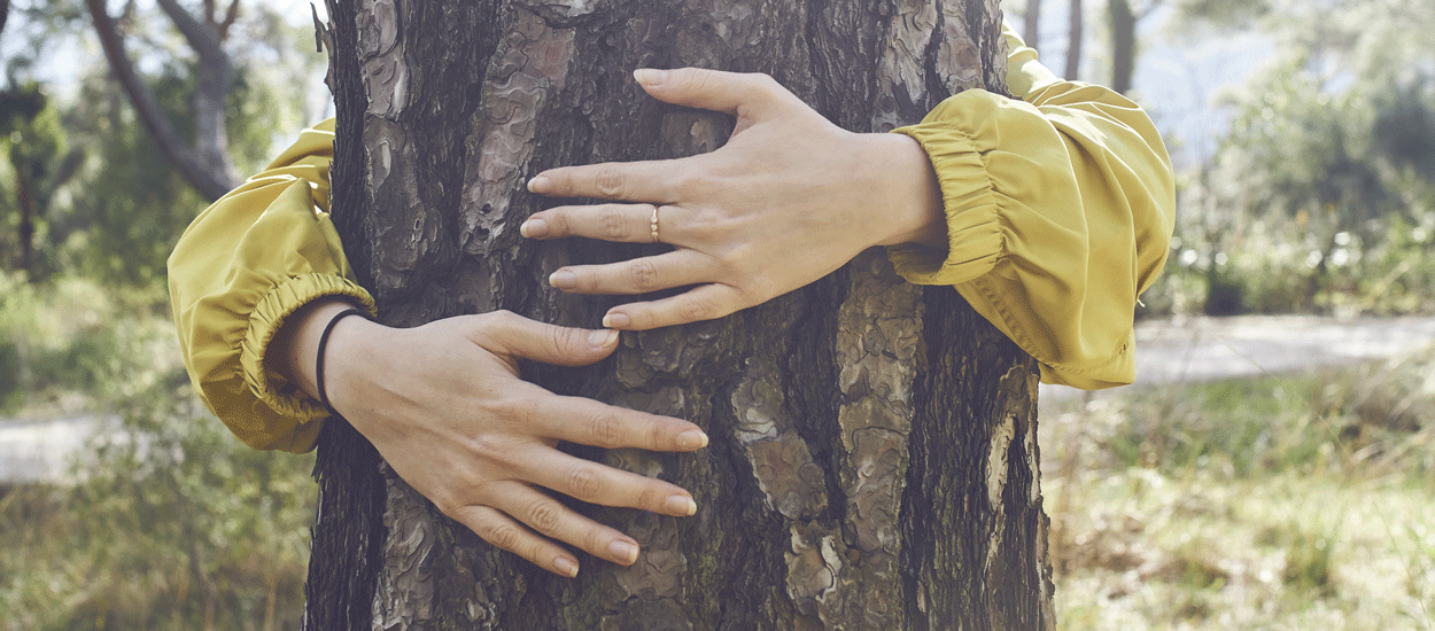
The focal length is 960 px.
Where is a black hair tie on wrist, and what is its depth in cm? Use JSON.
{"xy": [325, 345], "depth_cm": 52.4}
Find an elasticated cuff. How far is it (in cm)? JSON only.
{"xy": [959, 211], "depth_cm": 48.2}
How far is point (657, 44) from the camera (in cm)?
53.1
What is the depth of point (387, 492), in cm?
56.3
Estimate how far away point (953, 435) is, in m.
0.56
